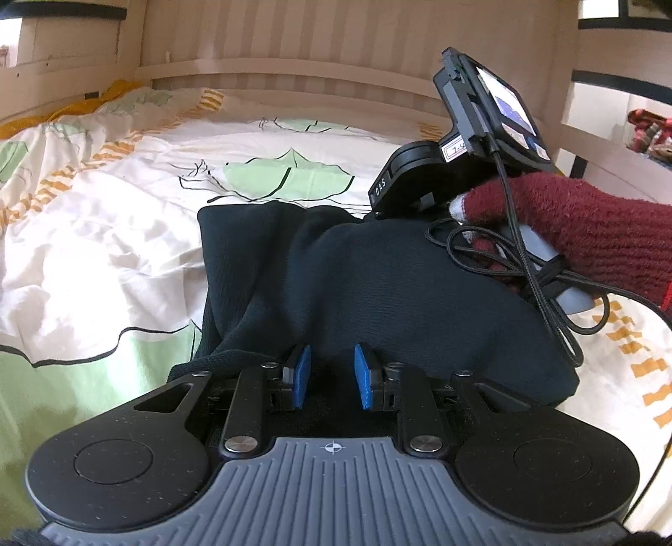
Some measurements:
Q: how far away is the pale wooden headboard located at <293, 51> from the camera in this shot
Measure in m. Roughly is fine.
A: Approx. 1.00 m
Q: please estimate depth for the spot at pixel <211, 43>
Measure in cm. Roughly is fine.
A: Approx. 95 cm
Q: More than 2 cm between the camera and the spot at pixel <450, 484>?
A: Yep
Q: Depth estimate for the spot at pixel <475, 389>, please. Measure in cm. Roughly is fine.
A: Approx. 8 cm
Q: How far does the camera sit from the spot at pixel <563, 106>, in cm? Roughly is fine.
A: Approx. 90 cm
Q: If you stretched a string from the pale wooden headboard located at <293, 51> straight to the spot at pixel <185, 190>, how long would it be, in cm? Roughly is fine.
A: Approx. 103 cm
